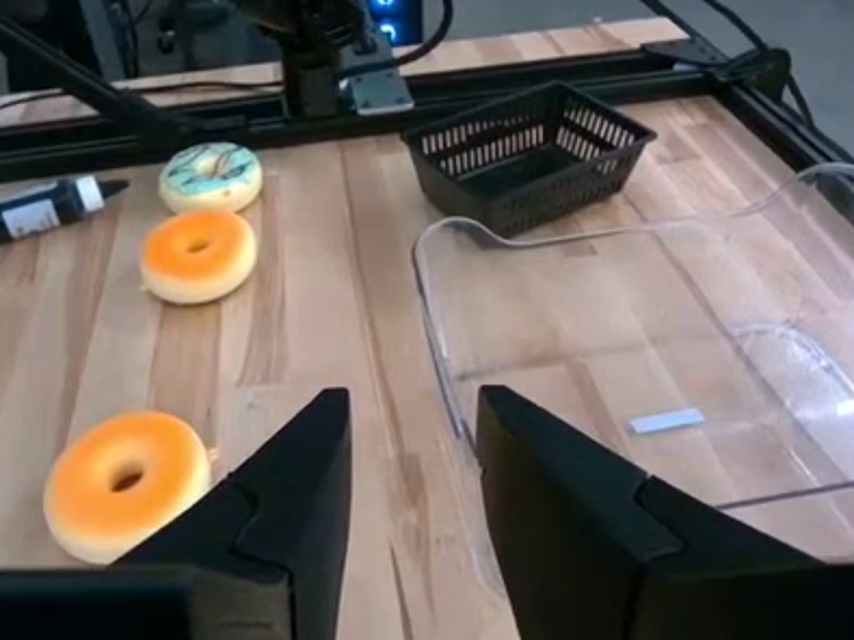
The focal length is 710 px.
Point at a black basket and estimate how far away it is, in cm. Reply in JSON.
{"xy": [530, 156], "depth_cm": 58.3}
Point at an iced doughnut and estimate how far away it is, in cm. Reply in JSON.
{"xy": [132, 474], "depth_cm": 36.2}
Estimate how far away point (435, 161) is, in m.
0.55
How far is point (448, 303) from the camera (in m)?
0.47
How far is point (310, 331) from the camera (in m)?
0.46
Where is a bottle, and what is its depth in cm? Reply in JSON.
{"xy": [55, 204], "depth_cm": 54.7}
